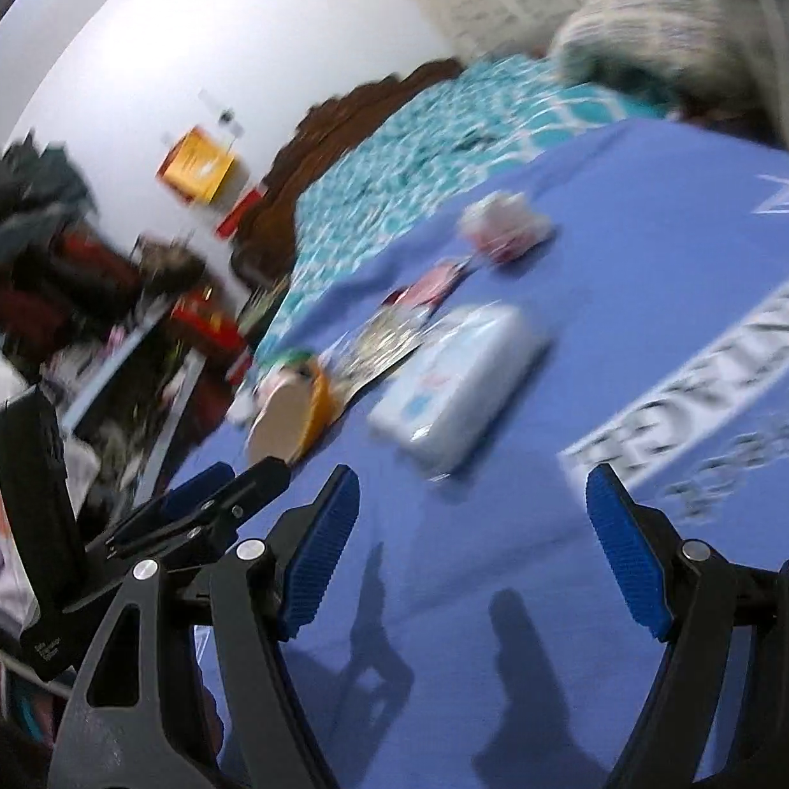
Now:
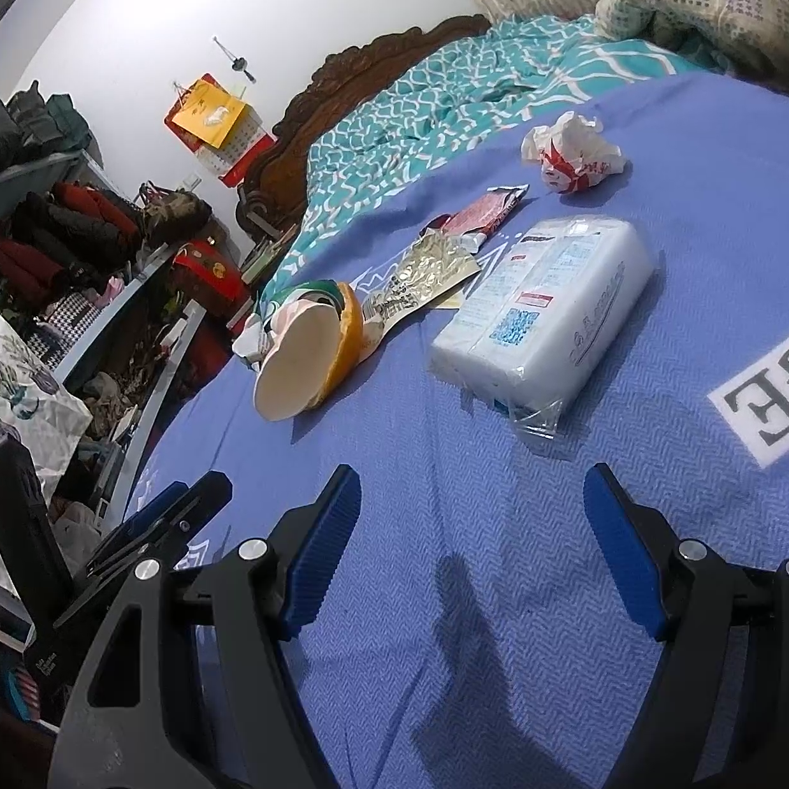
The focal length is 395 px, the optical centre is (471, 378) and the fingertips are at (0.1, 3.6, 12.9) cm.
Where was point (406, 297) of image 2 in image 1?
[365, 367]
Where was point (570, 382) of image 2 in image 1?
[460, 444]
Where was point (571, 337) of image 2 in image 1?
[459, 410]
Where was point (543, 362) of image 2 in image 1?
[436, 433]
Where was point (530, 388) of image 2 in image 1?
[428, 452]
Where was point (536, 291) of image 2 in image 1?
[439, 373]
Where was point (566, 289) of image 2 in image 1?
[458, 372]
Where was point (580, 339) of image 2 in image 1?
[468, 411]
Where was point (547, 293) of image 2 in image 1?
[445, 375]
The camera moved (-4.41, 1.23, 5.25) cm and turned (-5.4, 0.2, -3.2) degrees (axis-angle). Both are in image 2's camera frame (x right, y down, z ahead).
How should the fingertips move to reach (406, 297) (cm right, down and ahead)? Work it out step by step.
Match in image 1: (365, 367)
Lens distortion: small
Without the rotation = (365, 367) rotated by (5.4, -0.2, 3.2) degrees = (365, 324)
Parallax in x = 365 - 406 = -41 px
Pixels from centre = 365 - 471 = -106 px
Depth = (focal length · move right - pixels from centre · move ahead) / parallax = (395 · (-4.41) - (-106) · 5.25) / (-41) = (-1741.95 - (-556.5)) / (-41) = -1185.45 / (-41) = 28.9 cm
Right of the camera ≈ -4.8 cm
Down from the camera ≈ -6.1 cm
Offset = (right, down, depth) - fingertips = (-4.8, -6.1, 28.9) - (0.1, 3.6, 12.9) = (-4.9, -9.7, 16.0) cm
If I closed now, would that point be between the fingertips? no
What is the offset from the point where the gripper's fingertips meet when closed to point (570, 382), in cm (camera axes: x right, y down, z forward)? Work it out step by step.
Match in image 1: (460, 444)
Lens distortion: small
Without the rotation = (460, 444) rotated by (5.4, -0.2, 3.2) degrees = (456, 405)
Parallax in x = 456 - 570 = -114 px
Pixels from centre = 456 - 471 = -15 px
Depth = (focal length · move right - pixels from centre · move ahead) / parallax = (395 · (-4.41) - (-15) · 5.25) / (-114) = (-1741.95 - (-78.75)) / (-114) = -1663.2 / (-114) = 14.6 cm
Right of the camera ≈ 3.8 cm
Down from the camera ≈ 0.2 cm
Offset = (right, down, depth) - fingertips = (3.8, 0.2, 14.6) - (0.1, 3.6, 12.9) = (3.7, -3.4, 1.7) cm
If I closed now, would that point be between the fingertips? no
